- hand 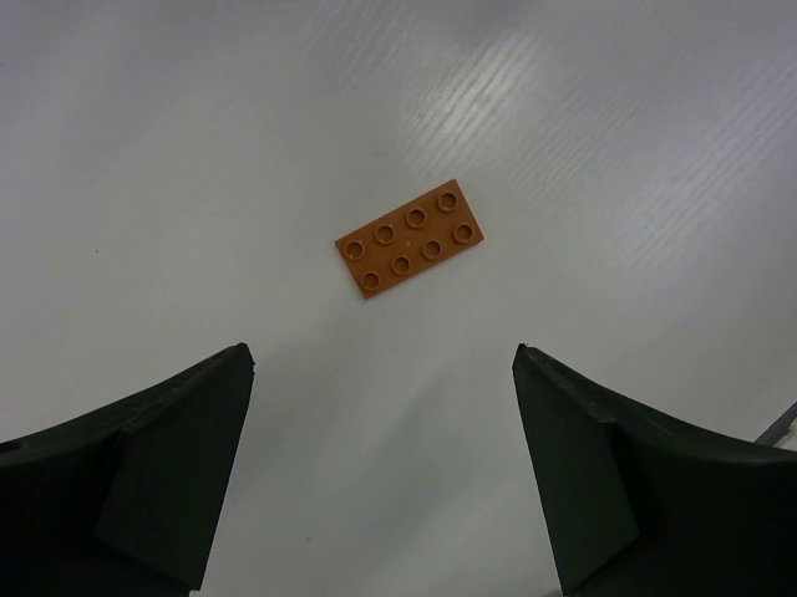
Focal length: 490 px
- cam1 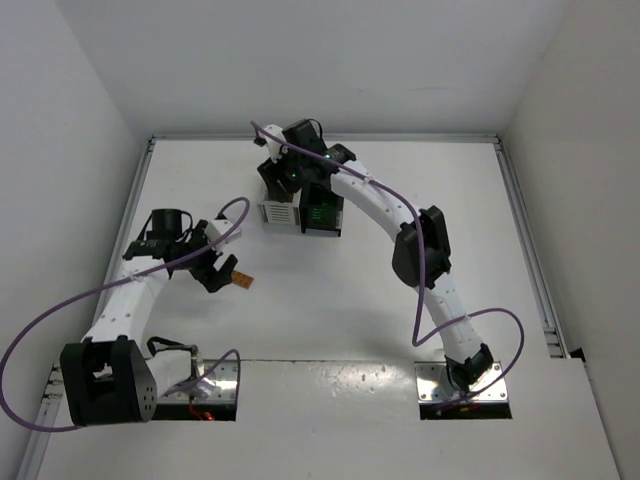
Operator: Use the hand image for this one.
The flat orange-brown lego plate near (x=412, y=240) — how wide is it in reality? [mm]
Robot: 31 mm
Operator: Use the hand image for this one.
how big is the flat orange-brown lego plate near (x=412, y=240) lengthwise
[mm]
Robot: 63 mm
